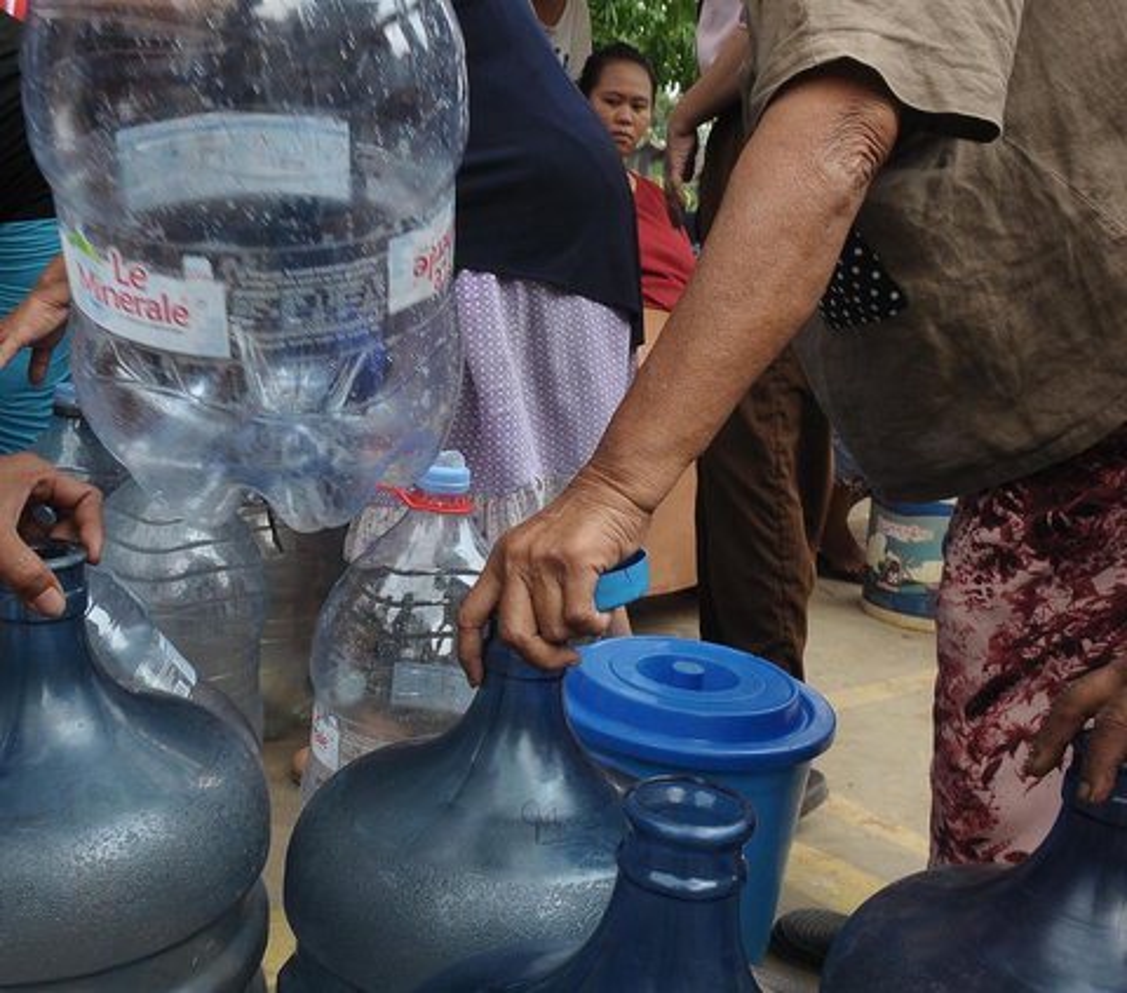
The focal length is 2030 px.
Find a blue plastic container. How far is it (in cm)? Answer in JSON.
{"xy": [707, 738], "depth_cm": 191.2}
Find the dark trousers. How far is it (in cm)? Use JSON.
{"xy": [759, 491], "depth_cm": 261.5}
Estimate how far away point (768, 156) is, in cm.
143.6
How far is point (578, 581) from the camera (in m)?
1.36
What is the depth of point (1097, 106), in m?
1.60
